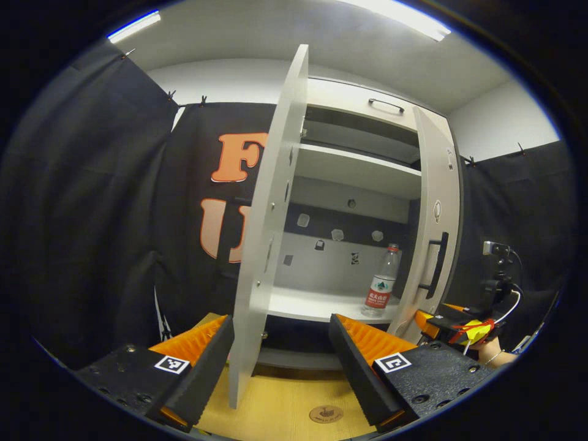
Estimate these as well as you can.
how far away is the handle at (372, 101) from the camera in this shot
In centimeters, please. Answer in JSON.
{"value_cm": 46.4}
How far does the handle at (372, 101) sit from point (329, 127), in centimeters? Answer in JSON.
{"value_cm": 18.4}
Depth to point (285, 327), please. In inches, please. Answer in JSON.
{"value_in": 24.0}
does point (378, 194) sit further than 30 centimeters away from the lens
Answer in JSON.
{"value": true}
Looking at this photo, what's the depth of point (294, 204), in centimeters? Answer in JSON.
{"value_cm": 71.0}
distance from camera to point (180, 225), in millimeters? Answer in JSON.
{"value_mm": 808}
